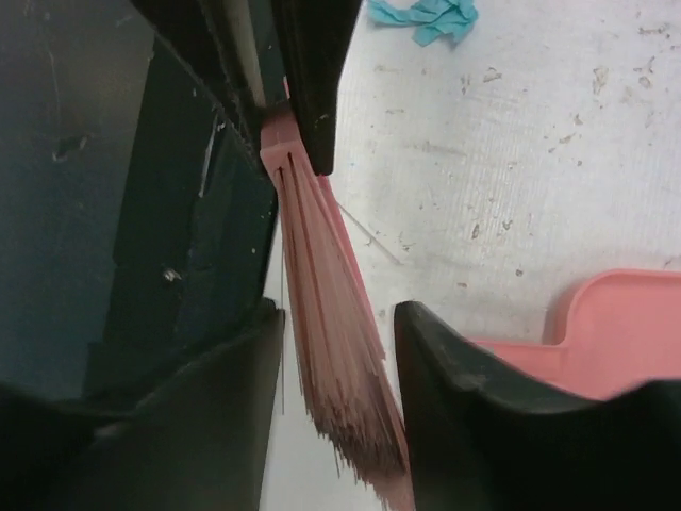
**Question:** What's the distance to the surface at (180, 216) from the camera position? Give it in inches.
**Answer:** 15.3

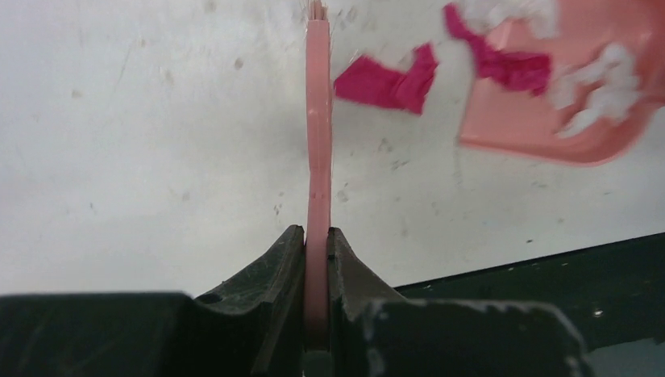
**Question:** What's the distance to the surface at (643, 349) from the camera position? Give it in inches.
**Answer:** 15.7

